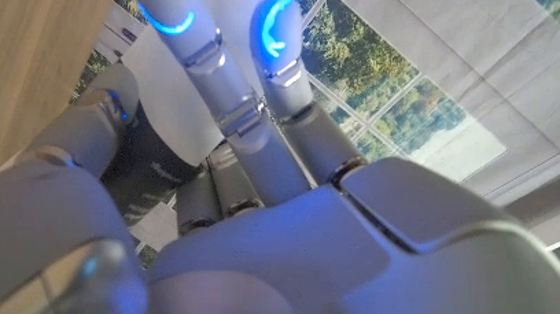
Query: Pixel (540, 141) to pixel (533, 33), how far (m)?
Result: Around 0.162 meters.
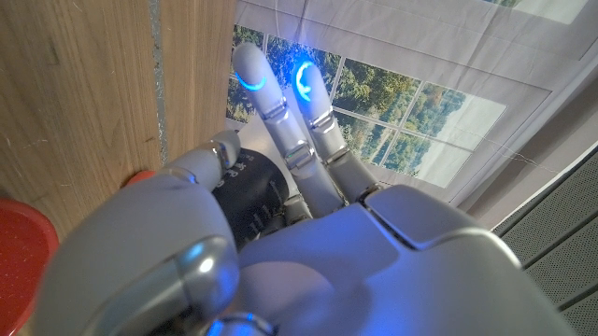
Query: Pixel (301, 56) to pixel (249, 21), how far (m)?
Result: Around 0.135 meters.
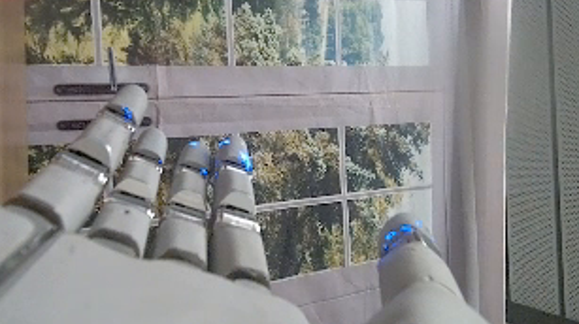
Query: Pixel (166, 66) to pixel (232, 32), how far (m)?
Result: Around 0.112 meters.
